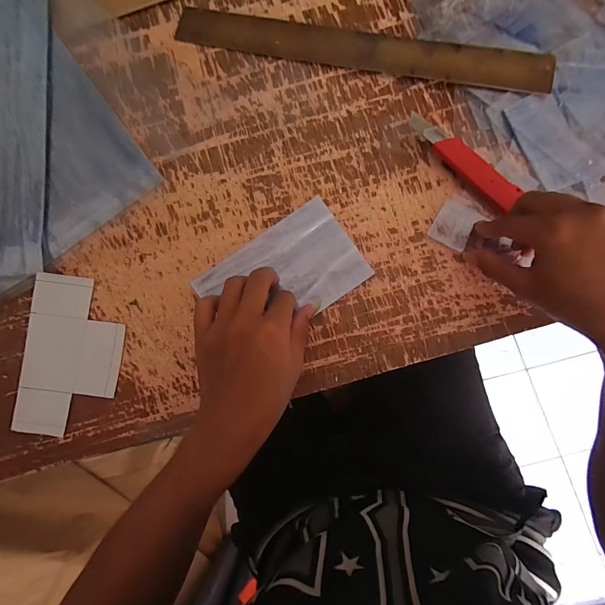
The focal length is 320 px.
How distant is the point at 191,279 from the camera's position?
35.1cm

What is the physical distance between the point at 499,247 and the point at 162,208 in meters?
0.369

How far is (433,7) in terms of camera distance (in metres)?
0.385

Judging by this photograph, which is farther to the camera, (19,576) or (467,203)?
(19,576)

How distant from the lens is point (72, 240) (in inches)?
14.20

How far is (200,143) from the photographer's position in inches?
14.71

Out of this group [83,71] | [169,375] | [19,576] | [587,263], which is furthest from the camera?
[19,576]

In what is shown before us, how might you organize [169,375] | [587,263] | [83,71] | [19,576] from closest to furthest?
1. [587,263]
2. [169,375]
3. [83,71]
4. [19,576]

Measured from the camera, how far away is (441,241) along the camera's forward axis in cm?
34.5

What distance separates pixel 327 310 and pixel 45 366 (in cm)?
31.1

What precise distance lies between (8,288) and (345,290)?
363 mm

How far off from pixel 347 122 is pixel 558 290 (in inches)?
10.82

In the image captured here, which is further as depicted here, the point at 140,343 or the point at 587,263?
the point at 140,343

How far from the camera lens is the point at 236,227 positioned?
358 mm

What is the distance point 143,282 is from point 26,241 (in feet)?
0.456

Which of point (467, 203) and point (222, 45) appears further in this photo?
point (222, 45)

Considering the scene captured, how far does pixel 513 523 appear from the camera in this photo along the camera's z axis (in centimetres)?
38.6

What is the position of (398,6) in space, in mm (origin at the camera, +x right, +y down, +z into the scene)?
(116, -359, 388)

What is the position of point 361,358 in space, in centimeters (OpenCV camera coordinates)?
(6.2, 5.9, 33.6)

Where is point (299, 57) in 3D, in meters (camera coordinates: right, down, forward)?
(-0.004, -0.294, 0.384)

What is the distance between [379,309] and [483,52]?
1.017 feet

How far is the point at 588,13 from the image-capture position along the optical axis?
35.8cm

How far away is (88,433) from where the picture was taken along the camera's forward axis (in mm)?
335
